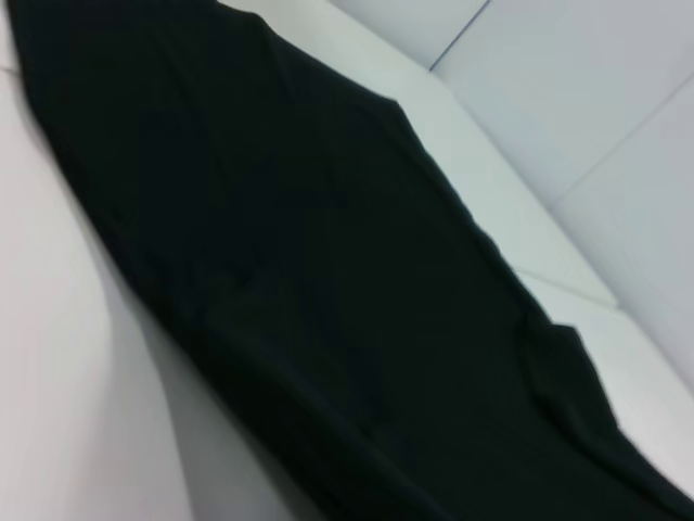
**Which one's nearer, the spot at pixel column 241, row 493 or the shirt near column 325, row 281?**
the spot at pixel column 241, row 493

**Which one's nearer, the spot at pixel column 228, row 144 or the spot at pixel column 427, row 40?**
the spot at pixel column 228, row 144

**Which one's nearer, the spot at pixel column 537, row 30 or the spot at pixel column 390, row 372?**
the spot at pixel column 390, row 372

